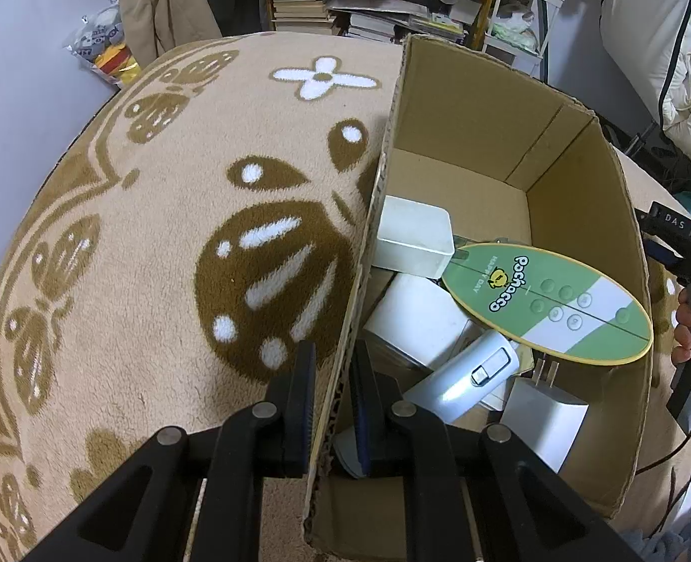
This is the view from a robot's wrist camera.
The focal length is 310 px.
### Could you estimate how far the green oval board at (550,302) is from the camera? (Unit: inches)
The depth is 5.5 inches.

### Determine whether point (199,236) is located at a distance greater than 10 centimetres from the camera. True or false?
True.

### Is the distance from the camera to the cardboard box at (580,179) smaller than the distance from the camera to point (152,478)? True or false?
False.

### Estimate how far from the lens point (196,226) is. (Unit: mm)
Roughly 206 millimetres from the viewpoint.

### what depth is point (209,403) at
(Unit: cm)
About 16.7 centimetres from the camera.

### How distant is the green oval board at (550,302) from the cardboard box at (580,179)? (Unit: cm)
Roughly 10.1 centimetres.

